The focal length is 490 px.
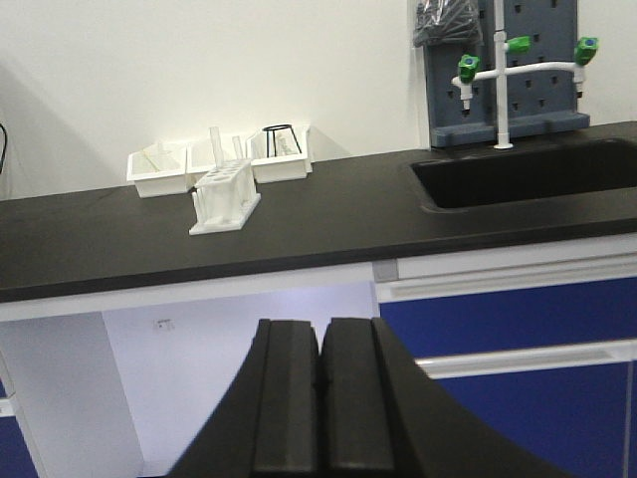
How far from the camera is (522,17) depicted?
1299 mm

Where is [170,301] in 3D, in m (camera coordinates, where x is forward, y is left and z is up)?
(0.795, 0.241, -0.125)

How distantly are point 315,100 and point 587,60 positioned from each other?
2.260ft

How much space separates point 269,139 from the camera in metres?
1.354

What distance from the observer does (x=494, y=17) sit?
128.7cm

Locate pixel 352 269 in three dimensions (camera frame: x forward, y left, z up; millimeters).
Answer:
(765, -51, -71)

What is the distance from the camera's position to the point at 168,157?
1349 millimetres

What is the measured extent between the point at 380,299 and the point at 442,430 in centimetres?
72.4

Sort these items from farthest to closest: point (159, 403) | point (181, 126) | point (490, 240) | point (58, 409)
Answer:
point (181, 126) > point (159, 403) > point (58, 409) > point (490, 240)

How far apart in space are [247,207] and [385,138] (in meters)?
0.596

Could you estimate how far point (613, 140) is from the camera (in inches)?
46.75

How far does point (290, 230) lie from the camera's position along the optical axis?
866 mm

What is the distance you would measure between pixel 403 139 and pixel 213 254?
0.818m

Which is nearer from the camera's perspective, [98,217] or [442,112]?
[98,217]

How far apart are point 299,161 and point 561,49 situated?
2.503 feet

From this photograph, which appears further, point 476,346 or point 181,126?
point 181,126

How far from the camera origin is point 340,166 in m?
1.333

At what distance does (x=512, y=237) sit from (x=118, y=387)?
1.043m

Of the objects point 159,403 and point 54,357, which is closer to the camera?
point 54,357

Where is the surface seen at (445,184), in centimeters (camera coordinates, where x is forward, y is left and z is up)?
(124.7, -31.6, 9.9)

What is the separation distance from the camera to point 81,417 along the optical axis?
109.4cm

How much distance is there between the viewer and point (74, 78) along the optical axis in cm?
142.2

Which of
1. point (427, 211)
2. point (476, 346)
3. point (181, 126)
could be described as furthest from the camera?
point (181, 126)
